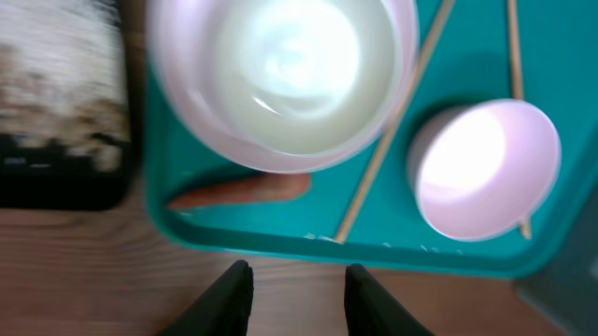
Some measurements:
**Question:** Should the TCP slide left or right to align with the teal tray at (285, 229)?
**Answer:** Easy: left.

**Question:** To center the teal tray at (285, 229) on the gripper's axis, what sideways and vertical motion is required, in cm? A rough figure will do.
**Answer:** Go 1 centimetre left and 11 centimetres down.

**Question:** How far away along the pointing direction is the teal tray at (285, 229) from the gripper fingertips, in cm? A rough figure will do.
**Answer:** That'd be 17 centimetres.

